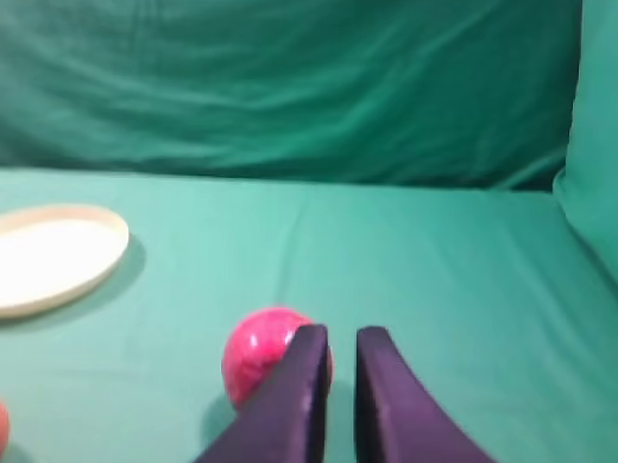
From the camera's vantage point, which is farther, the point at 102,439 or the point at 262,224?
the point at 262,224

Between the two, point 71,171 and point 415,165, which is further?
point 71,171

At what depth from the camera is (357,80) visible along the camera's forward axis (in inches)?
27.74

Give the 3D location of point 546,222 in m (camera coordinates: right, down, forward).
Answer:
(0.263, -0.010, 0.641)

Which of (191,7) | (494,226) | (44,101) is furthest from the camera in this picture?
(44,101)

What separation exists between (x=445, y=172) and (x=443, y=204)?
77 mm

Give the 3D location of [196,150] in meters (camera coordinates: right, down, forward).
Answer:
(-0.150, -0.110, 0.790)

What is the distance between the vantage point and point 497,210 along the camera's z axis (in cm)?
66.9

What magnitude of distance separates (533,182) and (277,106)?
33.6 centimetres

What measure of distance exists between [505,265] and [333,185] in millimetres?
249

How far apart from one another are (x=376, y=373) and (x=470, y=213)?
59.7 centimetres

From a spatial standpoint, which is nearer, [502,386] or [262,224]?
[502,386]

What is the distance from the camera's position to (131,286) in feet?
1.899

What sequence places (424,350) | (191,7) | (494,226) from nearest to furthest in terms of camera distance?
(424,350)
(494,226)
(191,7)

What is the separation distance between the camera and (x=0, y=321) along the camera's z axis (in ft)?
1.788

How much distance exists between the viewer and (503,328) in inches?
19.77

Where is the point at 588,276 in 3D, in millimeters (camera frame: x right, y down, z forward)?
(268, 43, 555)

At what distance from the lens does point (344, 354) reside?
0.486 meters

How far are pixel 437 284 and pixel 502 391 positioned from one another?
0.445ft

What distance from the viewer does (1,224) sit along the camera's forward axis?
0.662 m

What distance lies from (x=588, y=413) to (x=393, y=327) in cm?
16.2

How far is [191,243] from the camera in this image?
640 millimetres

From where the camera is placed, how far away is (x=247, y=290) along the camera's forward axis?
1.858 ft
